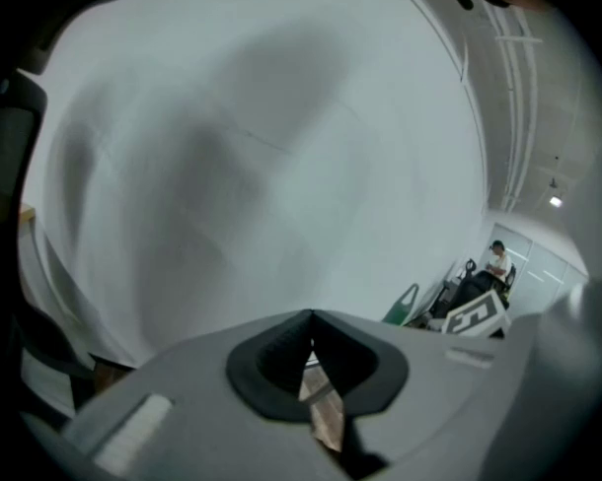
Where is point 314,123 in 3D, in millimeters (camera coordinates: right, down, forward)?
(27, -254, 272)

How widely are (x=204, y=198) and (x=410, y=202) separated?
675mm

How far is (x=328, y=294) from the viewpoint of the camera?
0.540m

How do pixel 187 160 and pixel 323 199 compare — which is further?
pixel 323 199

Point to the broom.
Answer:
(405,306)

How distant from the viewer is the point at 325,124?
280mm

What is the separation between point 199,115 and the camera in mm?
193

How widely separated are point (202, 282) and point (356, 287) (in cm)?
56.0

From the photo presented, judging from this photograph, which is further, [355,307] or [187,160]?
[355,307]

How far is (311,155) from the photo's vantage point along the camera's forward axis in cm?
30.2

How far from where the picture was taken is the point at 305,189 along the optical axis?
1.096 ft

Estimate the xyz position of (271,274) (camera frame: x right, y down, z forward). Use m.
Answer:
(-0.081, 0.095, 0.405)

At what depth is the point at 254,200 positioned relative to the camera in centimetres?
30.4

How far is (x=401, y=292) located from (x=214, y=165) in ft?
3.786

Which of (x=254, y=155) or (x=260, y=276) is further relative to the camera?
(x=260, y=276)

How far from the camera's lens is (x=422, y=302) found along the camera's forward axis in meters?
1.359

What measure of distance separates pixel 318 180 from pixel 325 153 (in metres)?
0.067

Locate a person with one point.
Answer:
[497, 261]

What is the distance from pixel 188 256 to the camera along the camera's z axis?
0.298 meters
